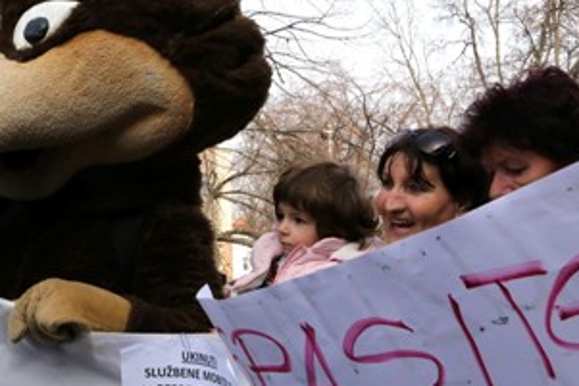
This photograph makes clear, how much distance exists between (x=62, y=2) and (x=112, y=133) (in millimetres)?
351

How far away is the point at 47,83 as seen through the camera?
2.97 metres

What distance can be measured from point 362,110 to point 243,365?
20.6 metres

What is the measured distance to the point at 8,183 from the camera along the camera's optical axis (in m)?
3.18

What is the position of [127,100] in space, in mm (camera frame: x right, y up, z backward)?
(-395, 225, -3061)

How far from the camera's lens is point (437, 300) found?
5.85ft

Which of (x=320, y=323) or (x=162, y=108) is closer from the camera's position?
(x=320, y=323)

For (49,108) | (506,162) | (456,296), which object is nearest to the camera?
(456,296)

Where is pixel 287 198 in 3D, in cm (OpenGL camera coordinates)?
(-1, -2, -366)

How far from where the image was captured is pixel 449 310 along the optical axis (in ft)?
5.83

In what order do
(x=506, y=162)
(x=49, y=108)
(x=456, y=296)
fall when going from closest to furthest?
(x=456, y=296)
(x=506, y=162)
(x=49, y=108)

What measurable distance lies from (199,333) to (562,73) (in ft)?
3.12

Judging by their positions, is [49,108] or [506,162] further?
[49,108]

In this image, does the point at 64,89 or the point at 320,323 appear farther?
the point at 64,89

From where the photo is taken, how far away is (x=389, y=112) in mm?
24296

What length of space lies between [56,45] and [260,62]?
0.54m

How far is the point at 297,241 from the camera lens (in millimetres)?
3651

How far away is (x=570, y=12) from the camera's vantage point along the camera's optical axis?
2446cm

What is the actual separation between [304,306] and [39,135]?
4.16 feet

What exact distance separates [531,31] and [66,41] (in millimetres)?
23224

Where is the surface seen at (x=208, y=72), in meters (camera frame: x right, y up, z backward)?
(-0.20, 0.31, -3.16)

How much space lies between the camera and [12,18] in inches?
123

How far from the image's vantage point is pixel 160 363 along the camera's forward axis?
273 cm
